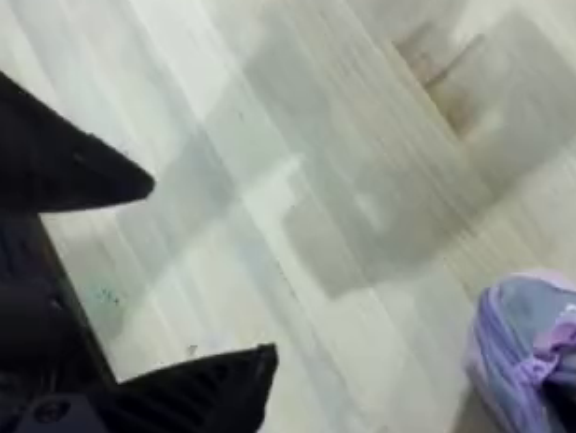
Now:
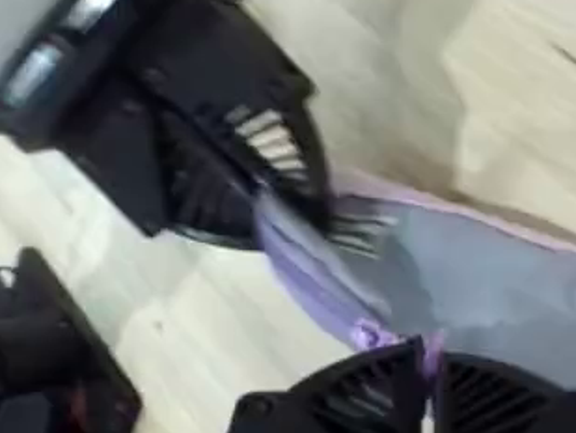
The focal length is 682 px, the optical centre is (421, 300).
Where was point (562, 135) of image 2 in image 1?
out of view
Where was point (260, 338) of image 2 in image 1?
[332, 408]
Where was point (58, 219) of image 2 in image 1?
hidden
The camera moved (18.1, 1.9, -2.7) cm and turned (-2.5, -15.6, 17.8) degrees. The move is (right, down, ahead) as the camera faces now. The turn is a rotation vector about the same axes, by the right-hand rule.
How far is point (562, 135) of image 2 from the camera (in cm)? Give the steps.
In image 1: out of view, so can't triangulate
Estimated depth ≈ 30.3 cm
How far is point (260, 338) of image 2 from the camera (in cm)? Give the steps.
In image 1: (332, 408)
Lens distortion: small
With the camera's turn undone = (332, 408) rotated by (2.5, 15.6, -17.8) degrees = (549, 372)
Parallax in x = 549 - 260 = 289 px
Pixels from centre = 549 - 421 = 128 px
Depth = (focal length × move right - pixels from centre × move ahead) / parallax = (682 × 18.1 - 128 × (-2.7)) / 289 = (12344.2 - (-345.6)) / 289 = 12689.8 / 289 = 43.9 cm
